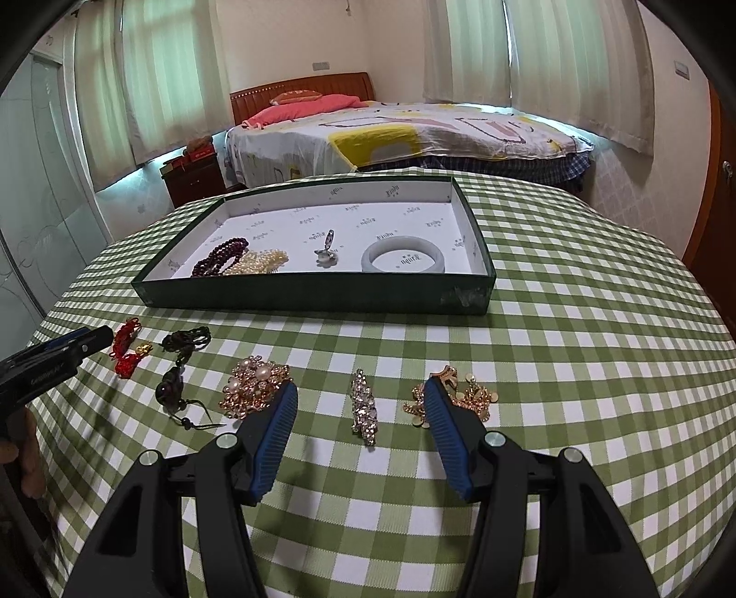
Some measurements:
In the actual world, point column 506, row 373 is how far from the green checked cloth @ column 575, row 345 (centimetres)? Return JSON.

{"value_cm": 6.5}

Length of the straight line joining the crystal brooch @ column 364, row 407 and the bed @ column 391, row 134 (centimetres)? Return JSON.

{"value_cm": 58.8}

Which of these is closer to the viewer: the green tray @ column 322, row 295 or point column 465, row 165? Return JSON.

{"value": "green tray @ column 322, row 295"}

Distance, the pearl brooch @ column 253, row 384 to the nightstand @ column 193, row 177 (centimetres)? Return JSON.

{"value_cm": 218.9}

Please tell me the depth of the green checked cloth @ column 575, row 345 as seen from the camera. Report lengths in centimetres. Return JSON.

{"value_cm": 15.3}

Can you tell how far the crystal brooch @ column 364, row 407 is from the camera (centimetres)? Return JSON.

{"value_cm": 14.1}

the depth at the pearl brooch @ column 253, row 384 (centimetres)? Return JSON.

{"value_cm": 15.1}

If I'm looking through this camera, how far away is the bed @ column 391, row 134 (centimetres)? Return JSON.

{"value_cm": 52.1}

